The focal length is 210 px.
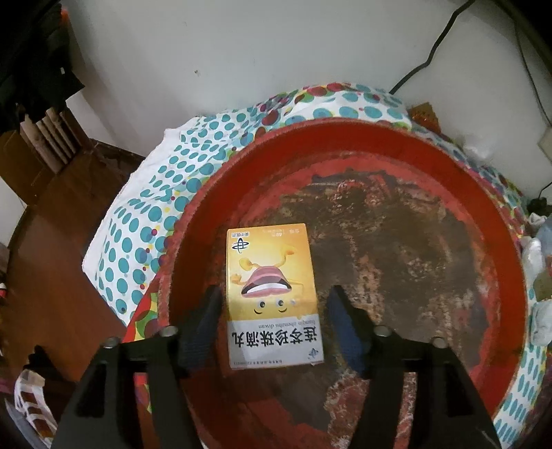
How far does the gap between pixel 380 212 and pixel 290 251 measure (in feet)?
0.333

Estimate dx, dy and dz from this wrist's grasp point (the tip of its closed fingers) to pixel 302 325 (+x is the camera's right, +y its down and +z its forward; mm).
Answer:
(14, 14, -25)

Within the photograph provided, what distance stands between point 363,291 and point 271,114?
0.274 meters

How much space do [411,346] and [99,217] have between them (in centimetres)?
151.6

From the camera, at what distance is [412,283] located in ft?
0.468

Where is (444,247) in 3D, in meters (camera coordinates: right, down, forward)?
(0.160, 0.013, 0.155)

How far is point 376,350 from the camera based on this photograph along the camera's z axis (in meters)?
0.064

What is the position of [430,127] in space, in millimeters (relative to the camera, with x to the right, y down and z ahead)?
(249, -172, 242)

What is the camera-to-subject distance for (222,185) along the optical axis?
152 millimetres

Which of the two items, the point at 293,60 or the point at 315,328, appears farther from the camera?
the point at 293,60

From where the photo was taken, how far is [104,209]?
1.036 m

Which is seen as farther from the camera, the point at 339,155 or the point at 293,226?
the point at 339,155

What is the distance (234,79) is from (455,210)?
48.3 cm

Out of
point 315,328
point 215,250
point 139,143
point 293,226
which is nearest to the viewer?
point 315,328

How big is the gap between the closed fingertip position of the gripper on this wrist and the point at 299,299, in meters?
0.023

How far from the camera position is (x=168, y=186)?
1.254ft

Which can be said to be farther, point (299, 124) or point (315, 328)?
point (299, 124)

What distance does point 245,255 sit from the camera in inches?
4.94

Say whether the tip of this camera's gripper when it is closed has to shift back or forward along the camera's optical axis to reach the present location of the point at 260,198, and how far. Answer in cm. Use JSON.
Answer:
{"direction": "forward", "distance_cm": 5.3}

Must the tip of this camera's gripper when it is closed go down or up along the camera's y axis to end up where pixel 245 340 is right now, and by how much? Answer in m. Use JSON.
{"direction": "down", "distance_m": 0.022}

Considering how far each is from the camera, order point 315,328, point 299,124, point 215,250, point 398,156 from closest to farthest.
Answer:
point 315,328
point 215,250
point 299,124
point 398,156

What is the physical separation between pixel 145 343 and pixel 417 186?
0.256 meters

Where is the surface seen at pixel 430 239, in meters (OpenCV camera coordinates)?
(0.144, 0.005, 0.160)

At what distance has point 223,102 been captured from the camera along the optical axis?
454 millimetres

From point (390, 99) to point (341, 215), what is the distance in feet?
0.756

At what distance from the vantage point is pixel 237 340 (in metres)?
0.102

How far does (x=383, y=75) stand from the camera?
0.779ft
